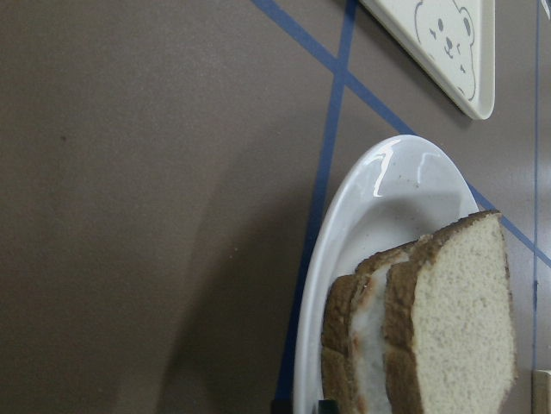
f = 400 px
What distance separates the spot at (232, 167) from the camera?
[A] 25 cm
[B] 18 cm
[B]
Depth reading at the spot at (194, 366)?
[A] 16 cm
[B] 7 cm
[A]
Is the spot at (159, 316) at less than 35 cm from the camera?
[A] Yes
[B] No
[A]
is the spot at (517, 106) behind the spot at (157, 178) depth-wise
[A] No
[B] Yes
[B]
